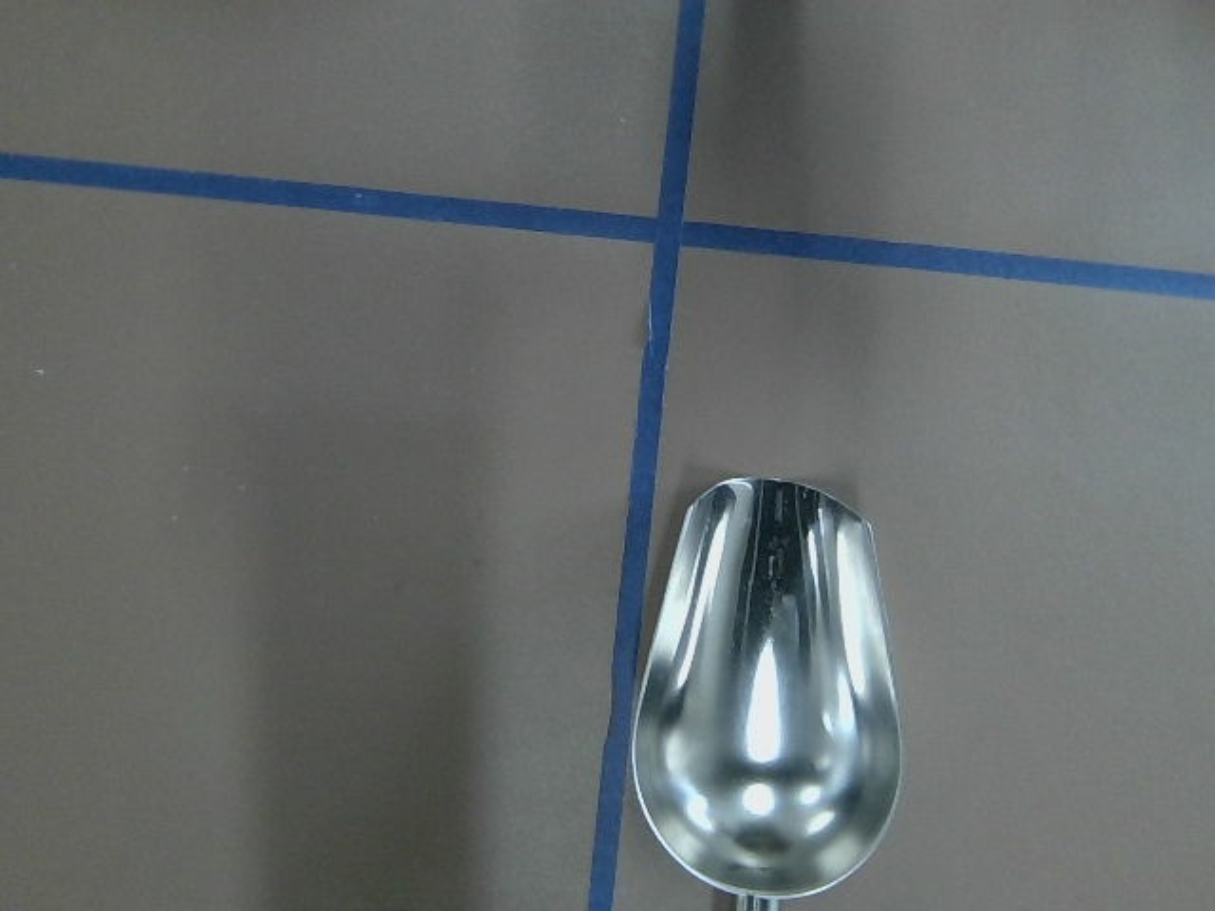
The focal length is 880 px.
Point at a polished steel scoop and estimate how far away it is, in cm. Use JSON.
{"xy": [769, 705], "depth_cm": 33.4}
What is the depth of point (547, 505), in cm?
34.9
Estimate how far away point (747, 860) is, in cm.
33.3
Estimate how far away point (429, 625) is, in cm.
34.9
